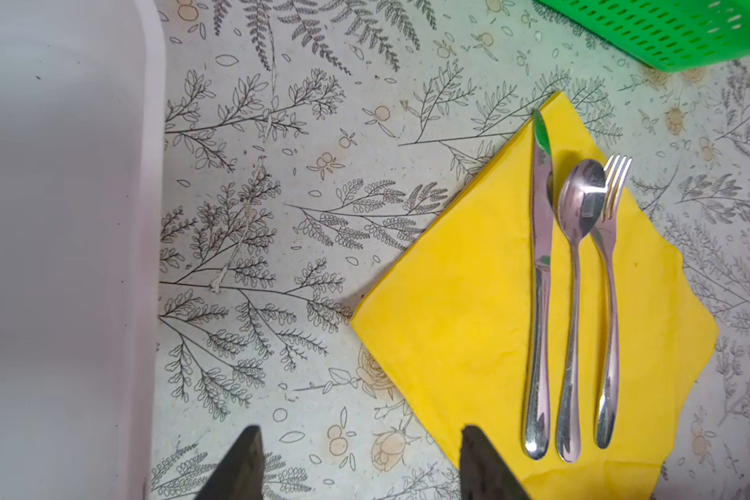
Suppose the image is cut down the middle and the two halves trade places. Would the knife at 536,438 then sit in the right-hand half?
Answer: No.
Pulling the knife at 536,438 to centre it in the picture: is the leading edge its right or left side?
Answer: Left.
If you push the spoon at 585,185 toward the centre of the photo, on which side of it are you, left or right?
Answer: Right.
